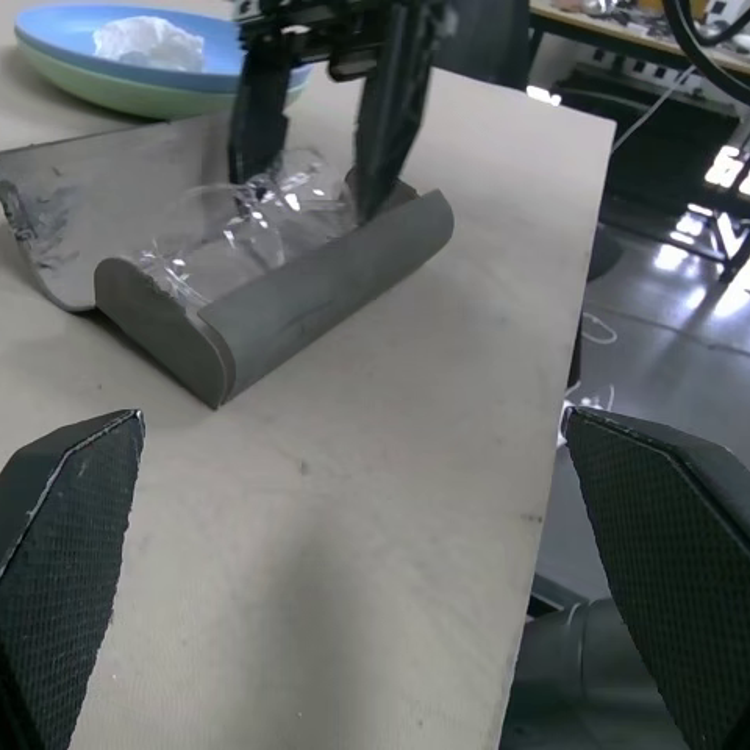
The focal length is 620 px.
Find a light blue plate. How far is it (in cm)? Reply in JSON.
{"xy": [67, 24], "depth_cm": 38.8}
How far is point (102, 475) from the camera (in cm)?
8.5
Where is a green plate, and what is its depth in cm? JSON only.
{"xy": [113, 97], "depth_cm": 33.3}
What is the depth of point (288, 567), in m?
0.15
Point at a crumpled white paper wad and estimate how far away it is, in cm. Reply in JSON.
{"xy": [152, 41], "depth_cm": 33.9}
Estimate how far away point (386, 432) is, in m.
0.19
